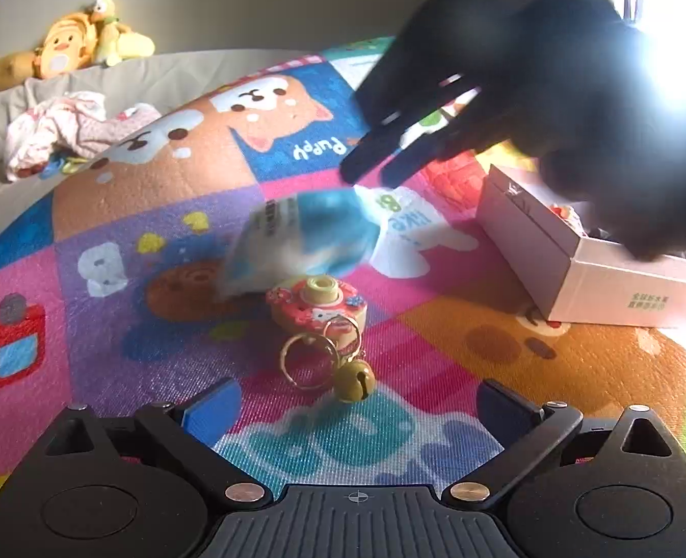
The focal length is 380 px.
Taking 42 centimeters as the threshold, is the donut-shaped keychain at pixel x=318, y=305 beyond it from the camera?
No
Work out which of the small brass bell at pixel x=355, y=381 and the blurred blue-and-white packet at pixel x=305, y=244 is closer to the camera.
The small brass bell
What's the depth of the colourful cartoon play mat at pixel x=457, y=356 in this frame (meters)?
Approx. 0.212 meters
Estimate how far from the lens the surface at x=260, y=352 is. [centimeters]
Approx. 20.1 centimeters
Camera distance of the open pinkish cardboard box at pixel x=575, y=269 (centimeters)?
Approx. 22.4 centimeters
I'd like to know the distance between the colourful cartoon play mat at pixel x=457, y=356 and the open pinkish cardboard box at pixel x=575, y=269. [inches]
Approx. 4.1 inches
